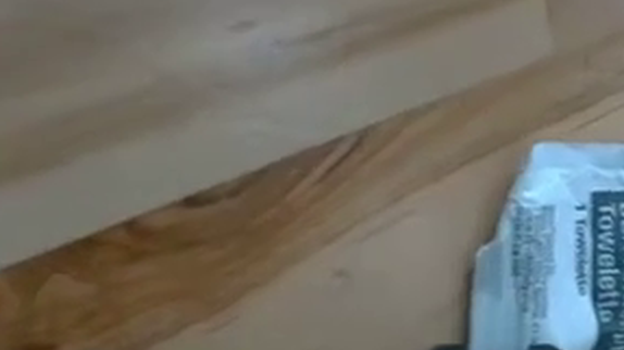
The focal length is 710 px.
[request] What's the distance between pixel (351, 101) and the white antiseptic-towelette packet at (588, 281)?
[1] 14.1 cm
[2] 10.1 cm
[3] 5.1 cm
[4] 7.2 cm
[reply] [3] 5.1 cm
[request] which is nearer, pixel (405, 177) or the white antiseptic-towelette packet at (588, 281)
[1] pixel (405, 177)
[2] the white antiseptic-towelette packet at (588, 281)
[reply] [1] pixel (405, 177)
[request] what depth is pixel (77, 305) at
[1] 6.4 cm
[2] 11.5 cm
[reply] [1] 6.4 cm
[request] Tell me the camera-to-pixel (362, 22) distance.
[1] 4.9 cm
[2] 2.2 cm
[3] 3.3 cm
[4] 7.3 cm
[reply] [4] 7.3 cm
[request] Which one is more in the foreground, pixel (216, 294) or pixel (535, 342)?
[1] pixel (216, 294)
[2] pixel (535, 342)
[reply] [1] pixel (216, 294)
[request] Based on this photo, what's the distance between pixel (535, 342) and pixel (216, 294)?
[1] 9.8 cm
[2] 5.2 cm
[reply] [2] 5.2 cm
